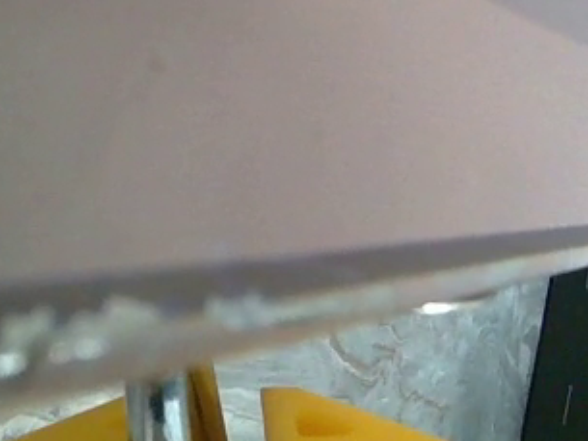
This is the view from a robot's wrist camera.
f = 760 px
### how far away is the surface at <270, 357> from the camera in this shot
(in centimetres) Roughly is fine.
around 21 cm

### Estimate the distance between the camera and the surface at <565, 320>. (in centimetres) Roughly is fine.
around 48 cm

### How far away does the surface at <498, 351> sit from the point where this was shot? (in centimetres) Roughly is fine.
around 41 cm

### I want to know how far the surface at <506, 334> is from the camera. (in centimetres) Roughly is fine.
around 42 cm

### Can you see whether the surface at <64, 183> or the surface at <70, 424> is farther from the camera?
the surface at <70, 424>

### Quick sanity check: the surface at <155, 129> more than 9 cm out from the camera?
no

